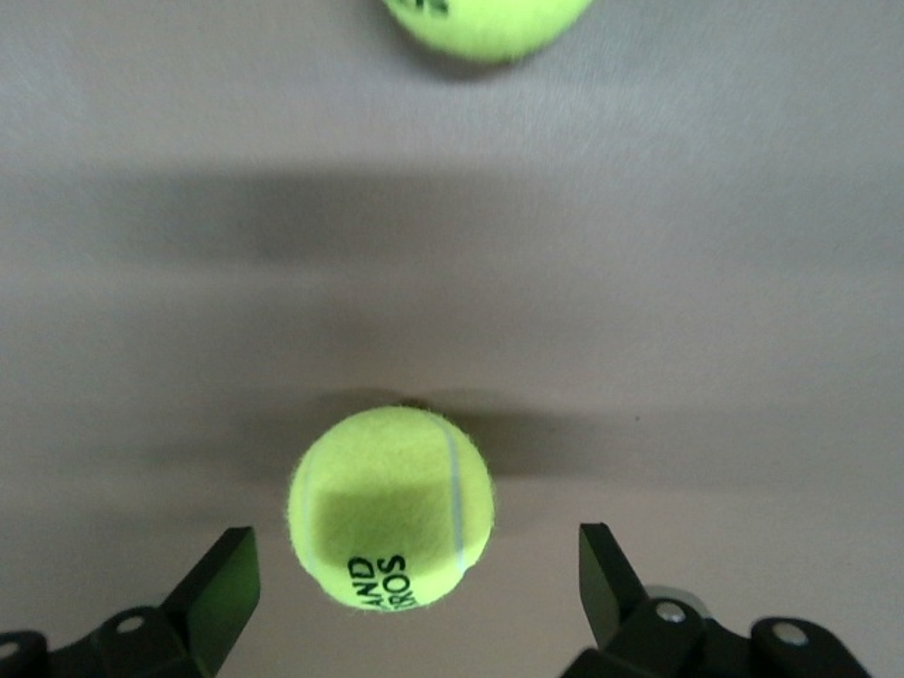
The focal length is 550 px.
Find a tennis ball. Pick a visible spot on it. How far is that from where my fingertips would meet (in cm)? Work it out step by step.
Where the fingertips would meet: pixel (419, 540), depth ≈ 16.4 cm
Tennis ball: pixel (390, 493), depth ≈ 15.6 cm
Forward = object depth − fingertip depth = 15.6 − 16.4 = -0.8 cm
Right of the fingertips ≈ -0.8 cm
Down from the fingertips ≈ -1.6 cm
Total distance = √(forward² + right² + down²) = √((-0.8)² + (-0.8)² + (-1.6)²) = 2.0 cm
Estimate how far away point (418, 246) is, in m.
0.185
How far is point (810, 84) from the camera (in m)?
0.167
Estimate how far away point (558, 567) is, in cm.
22.7
